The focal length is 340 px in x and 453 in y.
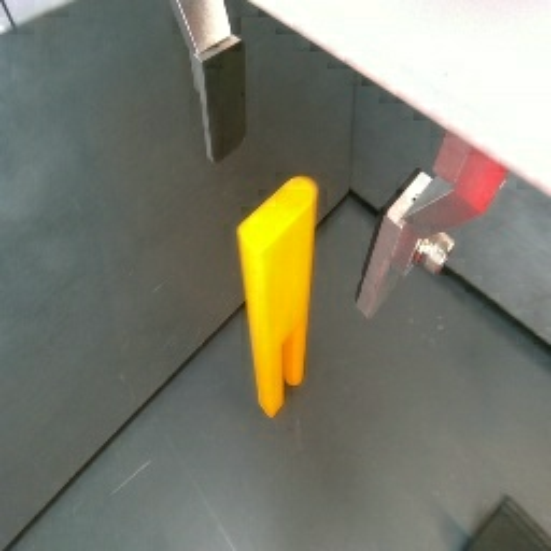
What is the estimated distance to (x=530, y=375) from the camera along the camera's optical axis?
0.266 meters

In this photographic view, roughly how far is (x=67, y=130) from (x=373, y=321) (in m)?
0.260

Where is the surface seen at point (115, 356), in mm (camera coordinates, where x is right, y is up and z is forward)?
(-114, -44, 249)

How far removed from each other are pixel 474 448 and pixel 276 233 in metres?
0.207

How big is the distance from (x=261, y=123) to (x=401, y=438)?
226 millimetres

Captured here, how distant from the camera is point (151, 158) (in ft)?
0.842

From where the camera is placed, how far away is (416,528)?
22.2 cm

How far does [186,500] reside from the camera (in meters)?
0.236

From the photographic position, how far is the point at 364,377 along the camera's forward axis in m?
0.271

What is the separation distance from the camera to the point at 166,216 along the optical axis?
0.264 metres

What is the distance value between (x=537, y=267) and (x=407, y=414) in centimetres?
14.0

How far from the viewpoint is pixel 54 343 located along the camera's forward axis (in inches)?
9.05

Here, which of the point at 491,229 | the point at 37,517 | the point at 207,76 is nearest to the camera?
the point at 207,76

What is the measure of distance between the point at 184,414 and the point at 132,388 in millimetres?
42

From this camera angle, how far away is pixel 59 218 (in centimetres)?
22.8

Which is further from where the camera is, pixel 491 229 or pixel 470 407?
pixel 491 229

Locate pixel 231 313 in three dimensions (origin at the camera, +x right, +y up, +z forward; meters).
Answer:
(-0.033, -0.023, 0.294)

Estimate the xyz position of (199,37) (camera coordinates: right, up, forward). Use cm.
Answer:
(-2.7, 6.9, 12.8)

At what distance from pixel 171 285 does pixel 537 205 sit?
0.982 ft

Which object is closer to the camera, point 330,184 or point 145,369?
point 145,369

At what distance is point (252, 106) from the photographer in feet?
0.975

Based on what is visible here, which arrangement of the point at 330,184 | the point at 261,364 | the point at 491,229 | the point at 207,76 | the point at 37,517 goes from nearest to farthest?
1. the point at 207,76
2. the point at 261,364
3. the point at 37,517
4. the point at 491,229
5. the point at 330,184

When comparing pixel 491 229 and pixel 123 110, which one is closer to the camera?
pixel 123 110
